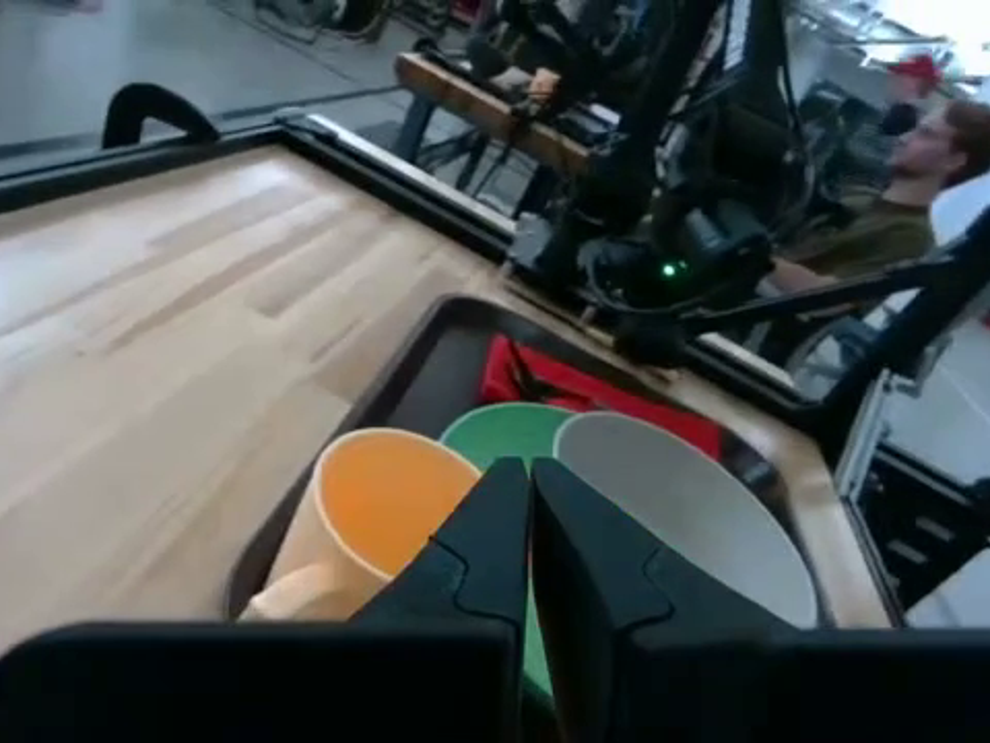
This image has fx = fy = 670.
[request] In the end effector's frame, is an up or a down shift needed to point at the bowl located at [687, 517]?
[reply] It's down.
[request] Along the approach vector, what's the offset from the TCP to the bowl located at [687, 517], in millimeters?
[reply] That'd be 297 millimeters.
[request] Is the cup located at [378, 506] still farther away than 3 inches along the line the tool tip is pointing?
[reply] Yes
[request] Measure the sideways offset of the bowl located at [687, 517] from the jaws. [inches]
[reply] Close to 5.3 inches right.
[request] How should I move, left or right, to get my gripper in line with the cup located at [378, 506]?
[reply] I'm going with left.
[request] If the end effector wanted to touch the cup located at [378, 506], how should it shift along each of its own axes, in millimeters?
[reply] Move the gripper 57 millimeters left, 112 millimeters down and 183 millimeters forward.
